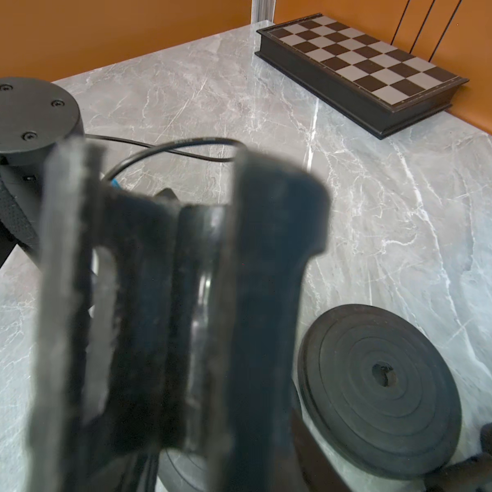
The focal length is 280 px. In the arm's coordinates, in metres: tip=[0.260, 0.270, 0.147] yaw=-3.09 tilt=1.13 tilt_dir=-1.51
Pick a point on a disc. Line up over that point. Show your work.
Disc: at (376, 383)
Spot straight below the gripper: (219, 437)
Gap right in the image: about 0.113 m
Gap up in the image: about 0.028 m
Image right, in the arm's axes = (cos(yaw), sin(yaw)) = (cos(-3.09), sin(-3.09)) = (-0.999, -0.052)
Image up, in the arm's axes = (-sin(yaw), cos(yaw)) = (0.052, -0.999)
Move = gap right * image right + gap up * image up = 0.113 * (-0.999, -0.052) + 0.028 * (0.052, -0.999) = (-0.111, -0.034) m
Goal = tip + move = (0.260, 0.270) + (-0.111, -0.034) = (0.149, 0.236) m
Length of the move = sqrt((-0.111)^2 + (-0.034)^2) = 0.116 m
Lined up to begin with (within 0.02 m)? 0.116 >= 0.02, so no
